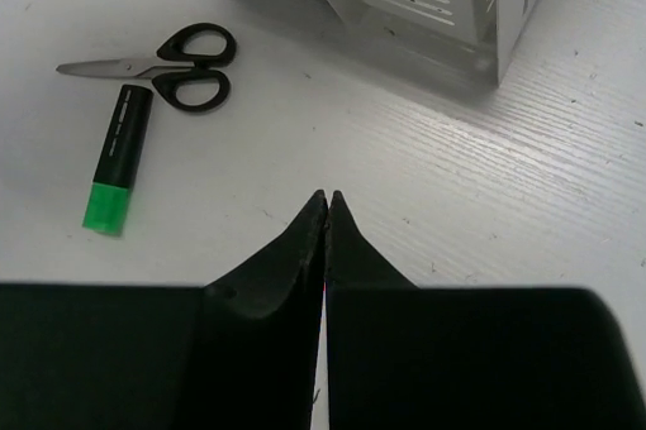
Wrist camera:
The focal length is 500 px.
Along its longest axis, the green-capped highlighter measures 10.4cm.
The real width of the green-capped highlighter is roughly 2.5cm.
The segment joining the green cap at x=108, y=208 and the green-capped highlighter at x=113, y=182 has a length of 1.8cm.
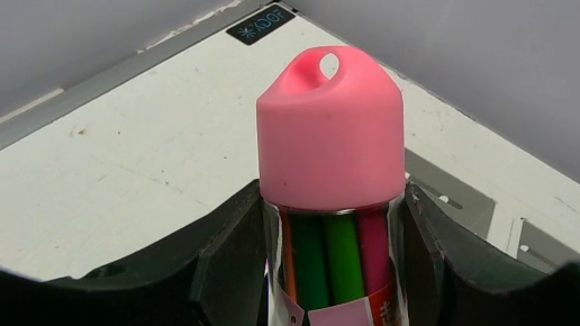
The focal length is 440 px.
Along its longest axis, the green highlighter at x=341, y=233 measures 2.3cm.
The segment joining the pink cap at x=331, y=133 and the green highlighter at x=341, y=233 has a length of 2.6cm.
